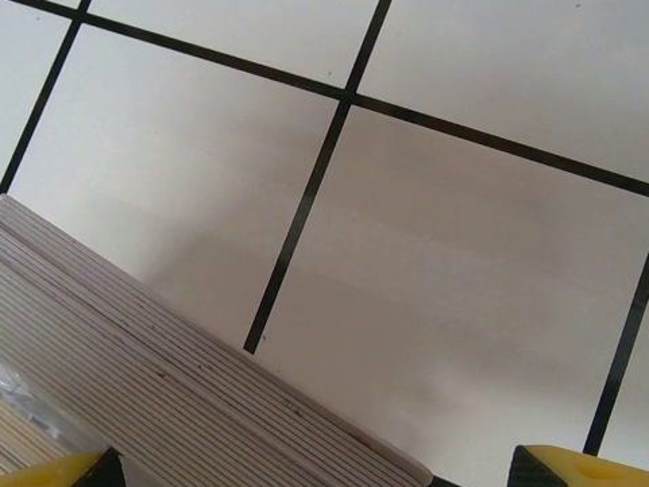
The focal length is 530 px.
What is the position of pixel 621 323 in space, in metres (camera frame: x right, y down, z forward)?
(0.083, 0.023, 0.151)

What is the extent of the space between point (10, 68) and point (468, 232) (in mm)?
166

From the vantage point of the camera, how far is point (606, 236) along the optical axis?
15.6 centimetres

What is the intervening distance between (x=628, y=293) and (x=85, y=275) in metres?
0.142

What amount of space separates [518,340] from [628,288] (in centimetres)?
3.4

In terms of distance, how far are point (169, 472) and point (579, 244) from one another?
128mm

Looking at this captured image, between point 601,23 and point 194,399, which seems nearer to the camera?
point 194,399

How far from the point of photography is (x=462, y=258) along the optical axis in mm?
159

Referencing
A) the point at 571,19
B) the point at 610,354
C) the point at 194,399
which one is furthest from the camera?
the point at 571,19

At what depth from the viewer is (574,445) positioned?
146 mm

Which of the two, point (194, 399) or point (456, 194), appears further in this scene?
point (456, 194)

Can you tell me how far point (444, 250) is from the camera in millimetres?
160

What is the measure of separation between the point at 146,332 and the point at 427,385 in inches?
3.60

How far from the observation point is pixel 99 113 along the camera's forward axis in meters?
0.179

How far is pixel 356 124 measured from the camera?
170 millimetres

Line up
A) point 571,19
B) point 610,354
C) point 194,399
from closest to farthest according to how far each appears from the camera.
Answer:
point 194,399 < point 610,354 < point 571,19

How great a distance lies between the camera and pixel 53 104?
18.1 centimetres

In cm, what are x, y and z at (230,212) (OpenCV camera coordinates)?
(-3.0, -1.0, 16.8)

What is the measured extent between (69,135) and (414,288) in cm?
12.5

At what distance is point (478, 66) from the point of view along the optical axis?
17.0cm

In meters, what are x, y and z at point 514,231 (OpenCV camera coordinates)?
(0.056, -0.003, 0.159)

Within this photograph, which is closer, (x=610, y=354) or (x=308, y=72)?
(x=610, y=354)

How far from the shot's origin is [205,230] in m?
0.168
